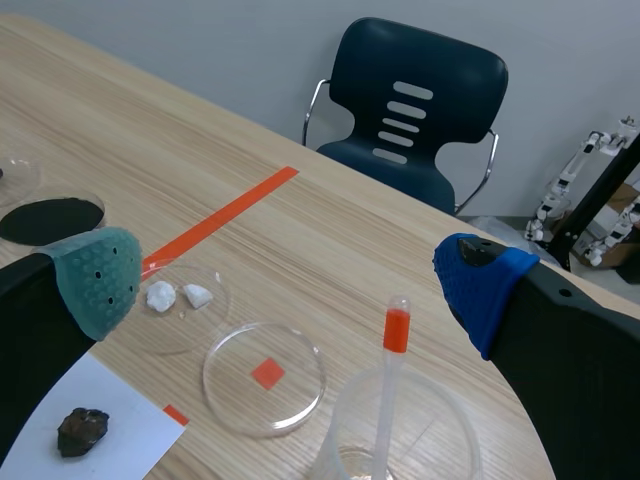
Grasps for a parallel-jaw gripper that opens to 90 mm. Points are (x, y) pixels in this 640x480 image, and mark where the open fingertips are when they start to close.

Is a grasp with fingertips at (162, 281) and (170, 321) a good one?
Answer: Yes

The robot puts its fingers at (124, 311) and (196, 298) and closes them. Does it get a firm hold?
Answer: No

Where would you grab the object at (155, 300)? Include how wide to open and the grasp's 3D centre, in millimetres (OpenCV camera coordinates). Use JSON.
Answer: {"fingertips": [[147, 275], [178, 329]], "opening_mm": 64, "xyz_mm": [-137, 52, 325]}

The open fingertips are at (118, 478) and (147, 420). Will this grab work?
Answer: No

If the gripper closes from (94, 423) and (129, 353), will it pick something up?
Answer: No

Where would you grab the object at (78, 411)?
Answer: [[39, 463], [127, 411]]

